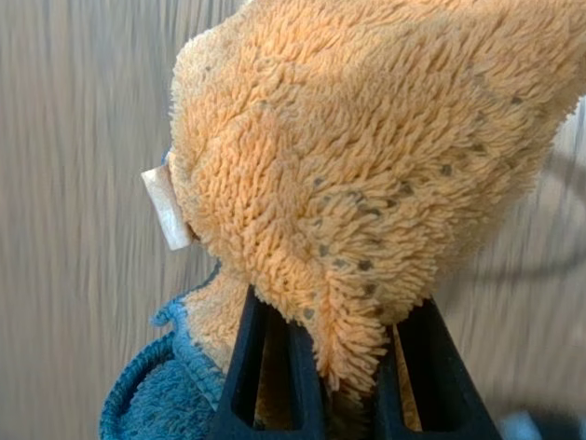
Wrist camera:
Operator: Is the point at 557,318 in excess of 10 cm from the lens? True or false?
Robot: True
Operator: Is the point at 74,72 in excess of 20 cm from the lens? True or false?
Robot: True
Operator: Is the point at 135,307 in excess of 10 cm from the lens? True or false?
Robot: True
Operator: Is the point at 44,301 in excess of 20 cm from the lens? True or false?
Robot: True
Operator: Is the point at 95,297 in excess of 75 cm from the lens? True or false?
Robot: False
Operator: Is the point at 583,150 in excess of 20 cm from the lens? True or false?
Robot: True
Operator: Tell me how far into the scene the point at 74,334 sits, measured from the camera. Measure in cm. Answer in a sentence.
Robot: That's 36.7 cm.
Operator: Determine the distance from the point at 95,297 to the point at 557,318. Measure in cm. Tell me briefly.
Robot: approx 25.1 cm
